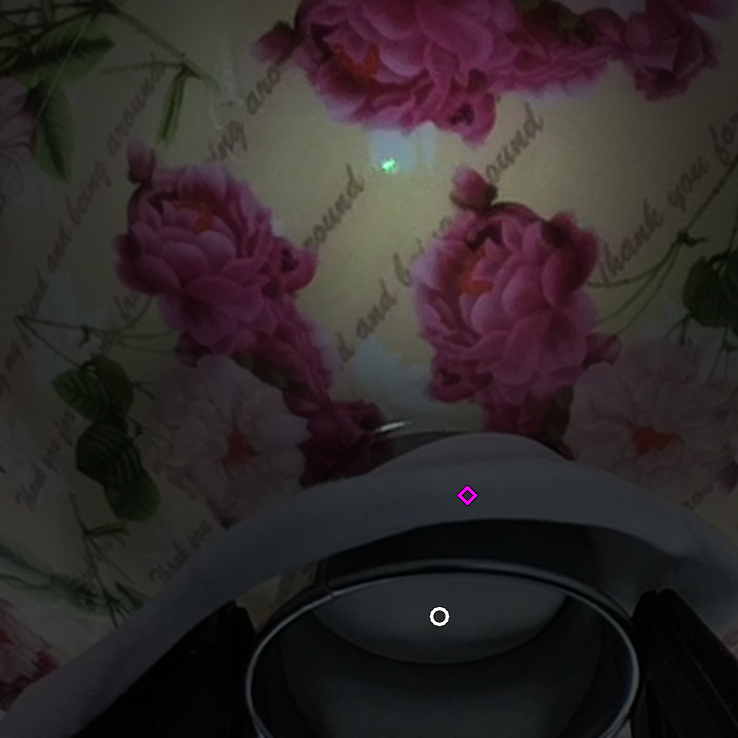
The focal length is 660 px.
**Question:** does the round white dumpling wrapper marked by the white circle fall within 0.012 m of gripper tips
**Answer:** no

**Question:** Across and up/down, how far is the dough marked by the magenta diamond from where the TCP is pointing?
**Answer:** left 0.000 m; up 0.021 m

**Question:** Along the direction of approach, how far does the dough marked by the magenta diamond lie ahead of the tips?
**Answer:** 0.009 m

